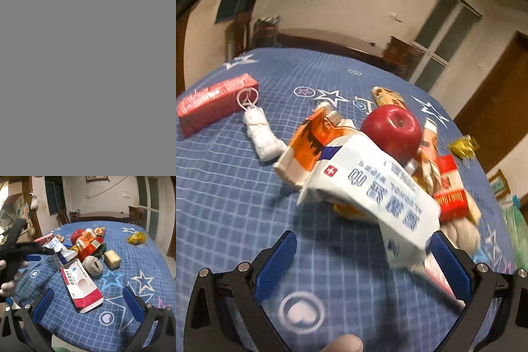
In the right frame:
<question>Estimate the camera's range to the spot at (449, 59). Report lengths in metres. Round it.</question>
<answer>1.62</answer>
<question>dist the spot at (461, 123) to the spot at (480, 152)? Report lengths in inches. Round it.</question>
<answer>20</answer>
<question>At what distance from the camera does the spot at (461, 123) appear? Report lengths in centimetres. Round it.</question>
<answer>177</answer>
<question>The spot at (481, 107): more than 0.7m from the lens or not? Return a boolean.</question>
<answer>true</answer>
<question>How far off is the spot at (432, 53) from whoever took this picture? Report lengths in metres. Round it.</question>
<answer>1.62</answer>
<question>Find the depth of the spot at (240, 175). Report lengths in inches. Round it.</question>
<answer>6</answer>
